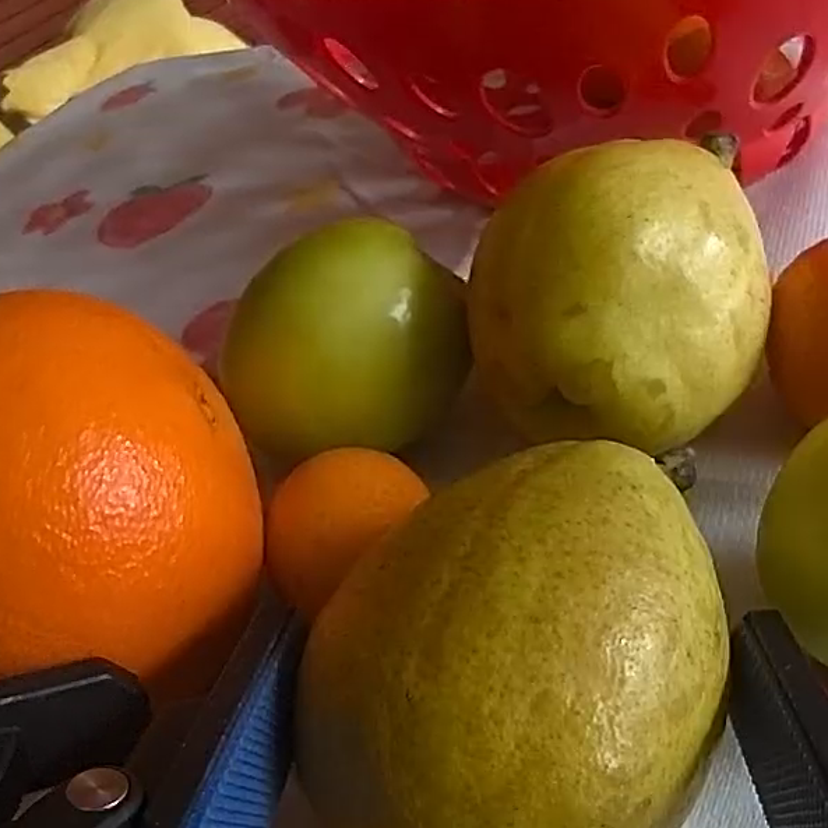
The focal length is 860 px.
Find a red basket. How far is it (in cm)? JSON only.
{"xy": [482, 71], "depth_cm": 17.6}
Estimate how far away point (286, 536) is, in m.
0.136
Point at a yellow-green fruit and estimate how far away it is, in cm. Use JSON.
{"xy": [513, 676], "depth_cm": 8.7}
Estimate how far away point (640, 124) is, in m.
0.192
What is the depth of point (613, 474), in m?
0.107
